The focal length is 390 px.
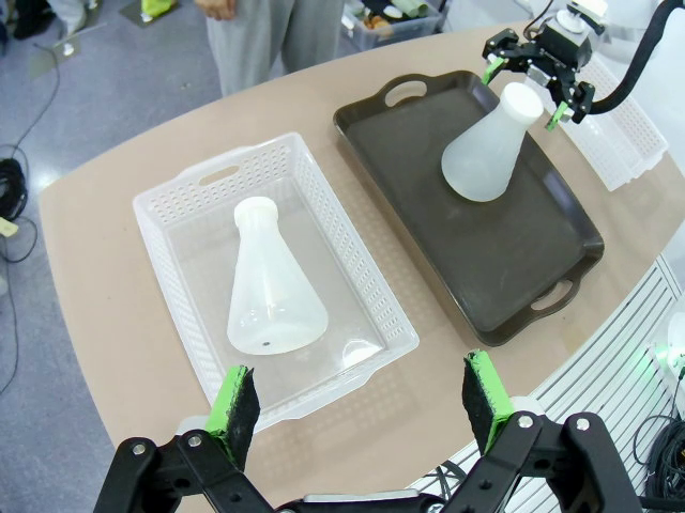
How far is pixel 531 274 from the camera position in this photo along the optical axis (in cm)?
50.4

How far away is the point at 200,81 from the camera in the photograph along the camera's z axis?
1602 mm

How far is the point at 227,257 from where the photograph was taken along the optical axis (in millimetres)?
464

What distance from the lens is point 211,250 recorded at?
46.4 centimetres

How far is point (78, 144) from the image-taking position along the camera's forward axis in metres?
1.457

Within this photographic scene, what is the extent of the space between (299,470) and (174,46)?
2.041 m

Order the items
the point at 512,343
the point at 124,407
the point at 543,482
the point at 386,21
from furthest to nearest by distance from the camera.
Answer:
the point at 386,21
the point at 543,482
the point at 512,343
the point at 124,407

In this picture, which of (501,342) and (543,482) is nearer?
(501,342)

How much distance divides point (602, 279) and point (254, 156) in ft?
1.790

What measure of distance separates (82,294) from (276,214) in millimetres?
279

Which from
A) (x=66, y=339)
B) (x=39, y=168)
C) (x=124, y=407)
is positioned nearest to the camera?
(x=124, y=407)

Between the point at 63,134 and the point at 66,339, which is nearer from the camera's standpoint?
the point at 66,339

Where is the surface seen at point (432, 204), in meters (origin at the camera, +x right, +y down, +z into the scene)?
(0.124, -0.078, 0.521)

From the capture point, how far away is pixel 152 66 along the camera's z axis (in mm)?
1625

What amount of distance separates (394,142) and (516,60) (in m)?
0.216

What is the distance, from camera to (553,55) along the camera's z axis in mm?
391

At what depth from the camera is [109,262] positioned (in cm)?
44.4

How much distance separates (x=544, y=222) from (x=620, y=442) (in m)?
0.484

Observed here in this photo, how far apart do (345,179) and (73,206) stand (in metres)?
0.396

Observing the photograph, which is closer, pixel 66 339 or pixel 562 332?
pixel 562 332

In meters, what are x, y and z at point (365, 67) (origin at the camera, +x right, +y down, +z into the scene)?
(0.039, -0.327, 0.600)

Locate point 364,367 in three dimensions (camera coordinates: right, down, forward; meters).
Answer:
(0.022, 0.108, 0.386)

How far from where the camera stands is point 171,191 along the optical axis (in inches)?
16.39
